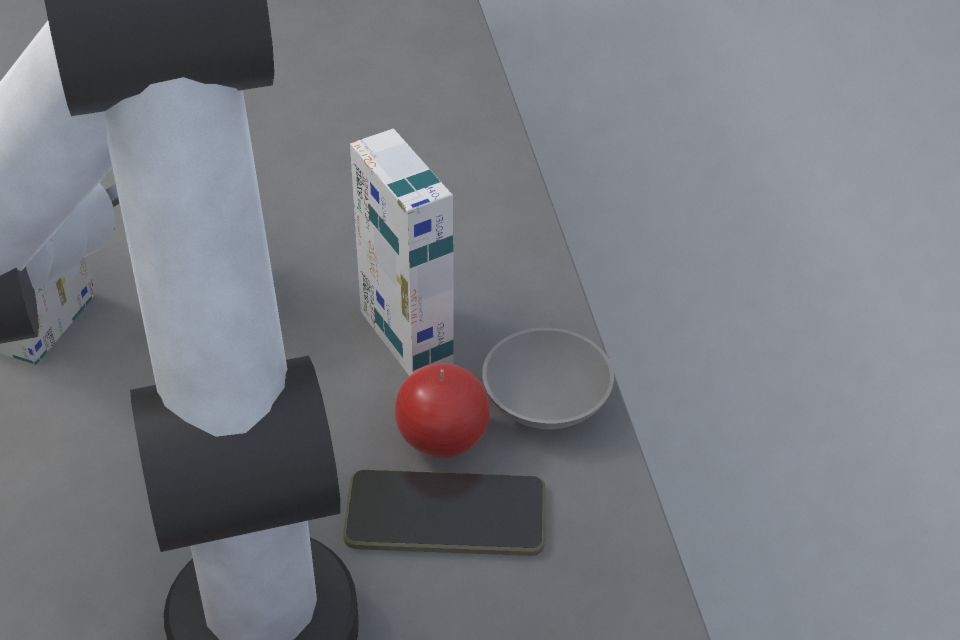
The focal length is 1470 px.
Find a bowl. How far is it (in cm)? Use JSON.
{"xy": [547, 377], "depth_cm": 117.2}
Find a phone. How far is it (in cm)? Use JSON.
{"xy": [445, 512], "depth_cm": 106.9}
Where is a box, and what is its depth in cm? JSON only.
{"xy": [404, 250], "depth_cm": 108.3}
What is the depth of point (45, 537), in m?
1.06
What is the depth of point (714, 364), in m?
2.11
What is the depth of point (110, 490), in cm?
109.1
